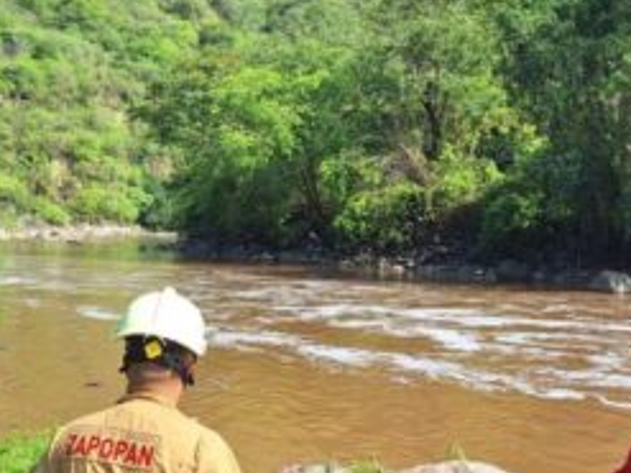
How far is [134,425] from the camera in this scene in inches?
117

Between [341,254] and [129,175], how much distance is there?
37.6m

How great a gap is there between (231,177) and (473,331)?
30.2 m

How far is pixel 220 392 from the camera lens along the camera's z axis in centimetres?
1709

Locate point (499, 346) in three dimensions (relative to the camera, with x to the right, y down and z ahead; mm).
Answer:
(3531, 2108, 21524)

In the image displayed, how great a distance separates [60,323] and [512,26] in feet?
72.8

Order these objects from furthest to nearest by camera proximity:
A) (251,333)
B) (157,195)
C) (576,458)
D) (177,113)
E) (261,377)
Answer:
(157,195), (177,113), (251,333), (261,377), (576,458)

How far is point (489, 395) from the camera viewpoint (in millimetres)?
16721

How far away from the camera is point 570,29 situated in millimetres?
38195

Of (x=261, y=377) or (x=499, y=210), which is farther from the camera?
(x=499, y=210)

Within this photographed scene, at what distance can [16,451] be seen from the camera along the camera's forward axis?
10.4 m

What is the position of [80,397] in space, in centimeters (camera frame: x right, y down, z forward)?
(-343, 236, 1668)

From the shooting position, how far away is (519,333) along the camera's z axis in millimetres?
23233

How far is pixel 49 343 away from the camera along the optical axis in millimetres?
22207

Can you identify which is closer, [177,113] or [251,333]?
[251,333]

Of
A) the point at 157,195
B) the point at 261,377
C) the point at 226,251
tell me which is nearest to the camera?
the point at 261,377

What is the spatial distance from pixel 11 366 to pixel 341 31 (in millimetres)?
44840

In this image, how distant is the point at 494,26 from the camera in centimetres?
4213

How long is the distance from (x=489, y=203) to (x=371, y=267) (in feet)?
16.8

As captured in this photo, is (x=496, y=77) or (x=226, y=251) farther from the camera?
(x=226, y=251)

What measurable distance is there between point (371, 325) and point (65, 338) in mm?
6547

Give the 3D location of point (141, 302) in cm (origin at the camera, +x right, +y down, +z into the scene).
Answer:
(-48, 18, 313)

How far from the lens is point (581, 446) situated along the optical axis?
43.8 ft
